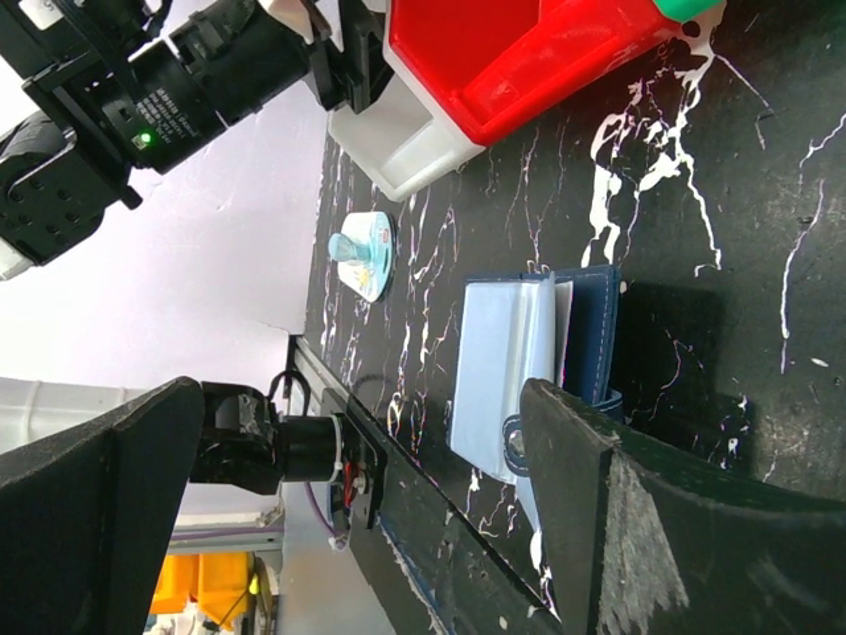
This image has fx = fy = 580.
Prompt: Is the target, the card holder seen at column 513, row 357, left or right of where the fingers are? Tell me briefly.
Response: Right for the card holder seen at column 513, row 357.

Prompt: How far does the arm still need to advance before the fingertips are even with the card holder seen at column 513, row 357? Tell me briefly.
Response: 7.9 centimetres.

